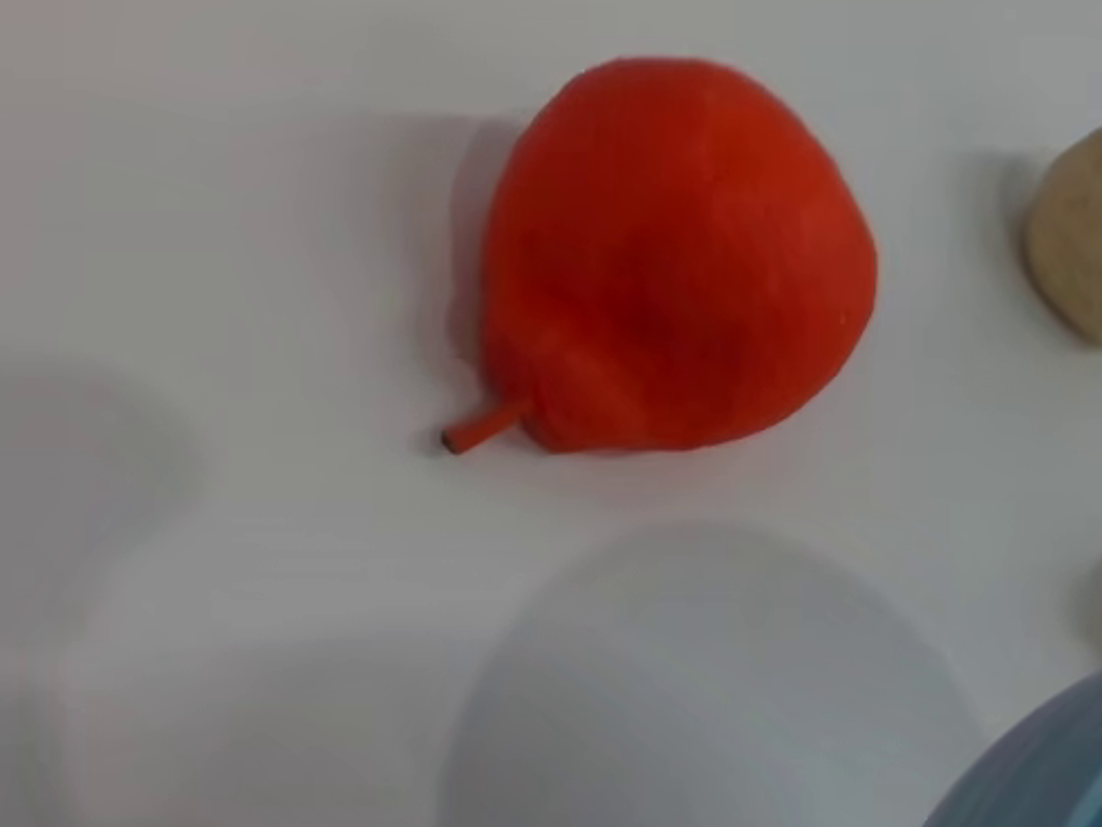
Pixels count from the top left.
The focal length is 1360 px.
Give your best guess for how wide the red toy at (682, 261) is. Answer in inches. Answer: about 3 in
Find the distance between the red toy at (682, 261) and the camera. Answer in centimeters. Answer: about 26 cm
